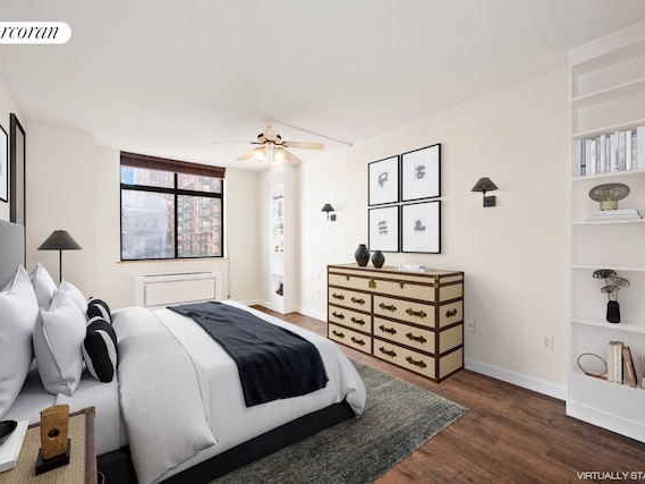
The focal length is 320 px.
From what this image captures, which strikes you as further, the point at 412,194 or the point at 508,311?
the point at 412,194

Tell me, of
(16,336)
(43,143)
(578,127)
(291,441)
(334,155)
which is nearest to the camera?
(16,336)

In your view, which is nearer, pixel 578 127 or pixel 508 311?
pixel 578 127

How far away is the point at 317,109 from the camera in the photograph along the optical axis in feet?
10.5

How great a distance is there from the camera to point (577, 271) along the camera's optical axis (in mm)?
2421

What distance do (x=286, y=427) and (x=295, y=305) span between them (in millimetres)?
3529

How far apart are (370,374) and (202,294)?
3307 mm

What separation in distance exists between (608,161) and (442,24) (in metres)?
1.46

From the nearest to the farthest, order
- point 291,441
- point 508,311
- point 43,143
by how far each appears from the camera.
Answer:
point 291,441 → point 508,311 → point 43,143

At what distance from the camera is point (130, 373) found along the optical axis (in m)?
1.58

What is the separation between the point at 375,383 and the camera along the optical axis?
278cm

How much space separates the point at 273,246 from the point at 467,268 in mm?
3395

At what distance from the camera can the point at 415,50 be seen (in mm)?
2255

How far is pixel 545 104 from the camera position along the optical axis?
2.63m

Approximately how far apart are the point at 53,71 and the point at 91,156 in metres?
1.53

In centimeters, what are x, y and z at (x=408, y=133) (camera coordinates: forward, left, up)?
(364, -97, 124)

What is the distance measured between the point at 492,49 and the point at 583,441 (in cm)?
265

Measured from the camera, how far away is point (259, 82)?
264 centimetres

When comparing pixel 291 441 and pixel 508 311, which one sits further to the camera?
pixel 508 311

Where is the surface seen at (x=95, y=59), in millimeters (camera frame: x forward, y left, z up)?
(2234, 1647, 1325)

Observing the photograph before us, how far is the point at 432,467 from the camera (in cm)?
180

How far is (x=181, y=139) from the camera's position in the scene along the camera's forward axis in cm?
404

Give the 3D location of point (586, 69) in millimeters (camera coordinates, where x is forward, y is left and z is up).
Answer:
(2355, -1898, 1241)
